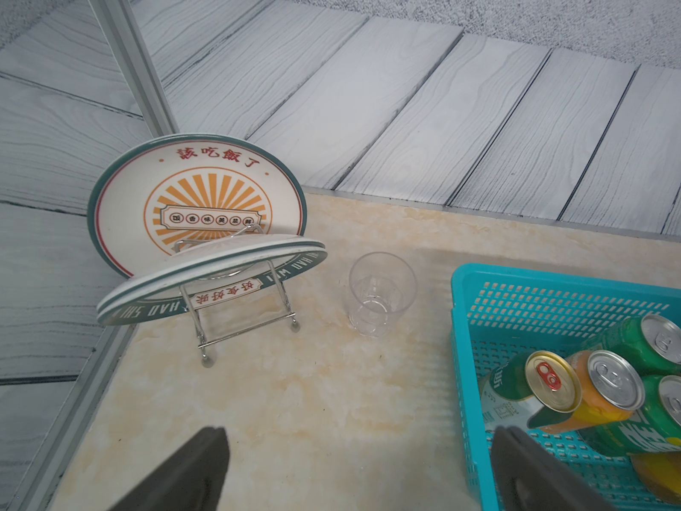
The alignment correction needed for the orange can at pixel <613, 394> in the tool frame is 0.25 m right and 0.13 m down.
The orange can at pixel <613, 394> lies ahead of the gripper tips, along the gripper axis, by 0.13 m.
